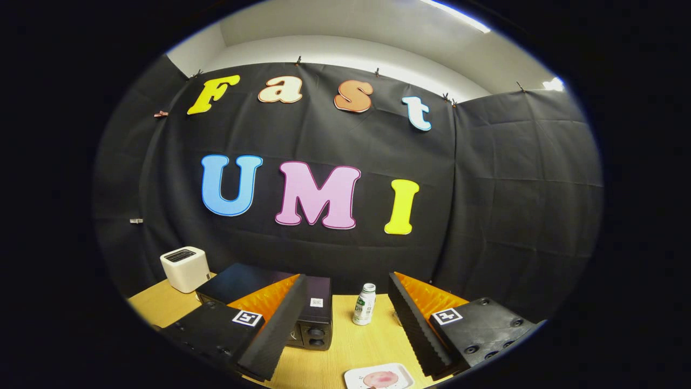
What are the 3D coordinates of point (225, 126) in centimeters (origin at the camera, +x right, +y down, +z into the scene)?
(-62.9, -43.7, 65.0)

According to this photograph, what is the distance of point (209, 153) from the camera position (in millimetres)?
638

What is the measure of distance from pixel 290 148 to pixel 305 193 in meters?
0.245

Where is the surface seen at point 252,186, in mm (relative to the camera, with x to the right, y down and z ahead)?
(-435, -76, 701)

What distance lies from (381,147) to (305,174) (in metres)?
0.385

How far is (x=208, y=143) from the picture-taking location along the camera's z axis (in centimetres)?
63.2

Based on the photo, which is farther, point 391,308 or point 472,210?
point 472,210

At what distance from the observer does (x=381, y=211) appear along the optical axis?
823mm

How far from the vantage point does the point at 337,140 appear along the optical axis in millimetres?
765

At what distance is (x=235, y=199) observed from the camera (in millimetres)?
685

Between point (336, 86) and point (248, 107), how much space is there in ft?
1.567

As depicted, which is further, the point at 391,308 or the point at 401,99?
the point at 401,99

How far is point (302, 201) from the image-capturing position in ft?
2.458

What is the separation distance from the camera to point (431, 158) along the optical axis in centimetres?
86.7

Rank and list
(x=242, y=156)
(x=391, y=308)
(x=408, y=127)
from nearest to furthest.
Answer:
1. (x=391, y=308)
2. (x=242, y=156)
3. (x=408, y=127)

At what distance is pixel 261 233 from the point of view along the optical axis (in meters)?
0.713

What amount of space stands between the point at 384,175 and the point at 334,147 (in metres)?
0.276

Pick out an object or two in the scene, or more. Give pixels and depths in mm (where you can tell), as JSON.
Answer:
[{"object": "small white tray", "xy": [401, 375]}, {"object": "green label", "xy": [362, 303], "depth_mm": 438}, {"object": "white slot toaster", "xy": [185, 268]}, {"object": "wooden table", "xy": [345, 346]}, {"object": "black toaster oven", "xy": [310, 319], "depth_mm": 273}]
